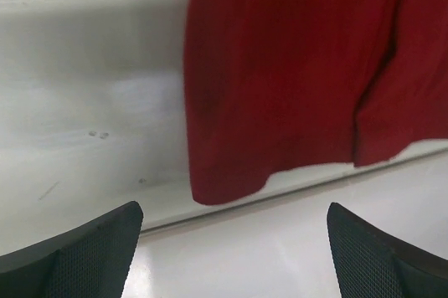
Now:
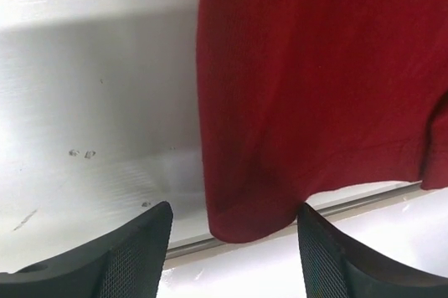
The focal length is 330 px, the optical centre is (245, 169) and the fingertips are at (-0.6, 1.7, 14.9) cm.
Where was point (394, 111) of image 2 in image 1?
[327, 106]
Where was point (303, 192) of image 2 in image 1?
[263, 172]
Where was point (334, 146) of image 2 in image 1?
[286, 131]
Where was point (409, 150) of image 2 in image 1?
[342, 137]
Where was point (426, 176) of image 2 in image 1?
[357, 158]
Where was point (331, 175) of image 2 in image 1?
[284, 157]
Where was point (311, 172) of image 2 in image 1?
[267, 154]
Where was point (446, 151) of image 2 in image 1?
[370, 138]
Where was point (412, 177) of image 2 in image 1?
[347, 159]
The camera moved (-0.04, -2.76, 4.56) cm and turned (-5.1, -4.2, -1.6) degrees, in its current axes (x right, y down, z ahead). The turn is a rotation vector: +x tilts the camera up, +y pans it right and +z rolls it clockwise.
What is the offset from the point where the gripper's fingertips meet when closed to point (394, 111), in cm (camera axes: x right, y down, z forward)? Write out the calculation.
In image 1: (327, 106)
Lens distortion: small
Without the rotation = (327, 106) rotated by (5.1, 4.2, 1.6) degrees = (358, 76)
Shift in x = 358 - 394 = -36 px
Pixels from centre = 358 - 245 = 113 px
Depth = (focal length · move right - pixels from centre · move ahead) / shift = (330 · (-0.04) - 113 · 4.56) / (-36) = (-13.2 - 515.28) / (-36) = -528.48 / (-36) = 14.7 cm
Right of the camera = (x - centre x) · depth / focal length = (394 - 245) · 14.7 / 330 = 6.6 cm
Down from the camera = (y - centre y) · depth / focal length = (111 - 169) · 14.7 / 330 = -2.6 cm
From the fingertips = (right, down, depth) - fingertips = (6.6, -2.6, 14.7) - (-0.6, 1.7, 14.9) = (7.2, -4.3, -0.2) cm
Would closing now pinch that exact spot? no
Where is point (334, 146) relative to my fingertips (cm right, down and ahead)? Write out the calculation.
In image 1: (286, 131)
Lens distortion: small
Without the rotation = (286, 131) rotated by (5.1, 4.2, 1.6) degrees = (313, 102)
Shift in y = 102 - 146 = -44 px
Pixels from centre = 102 - 169 = -67 px
Depth = (focal length · move down - pixels from centre · move ahead) / shift = (330 · (-2.76) - (-67) · 4.56) / (-44) = (-910.8 - (-305.52)) / (-44) = -605.28 / (-44) = 13.8 cm
Right of the camera = (x - centre x) · depth / focal length = (334 - 245) · 13.8 / 330 = 3.7 cm
Down from the camera = (y - centre y) · depth / focal length = (146 - 169) · 13.8 / 330 = -1.0 cm
From the fingertips = (right, down, depth) - fingertips = (3.7, -1.0, 13.8) - (-0.6, 1.7, 14.9) = (4.3, -2.7, -1.1) cm
Would closing now pinch that exact spot? no
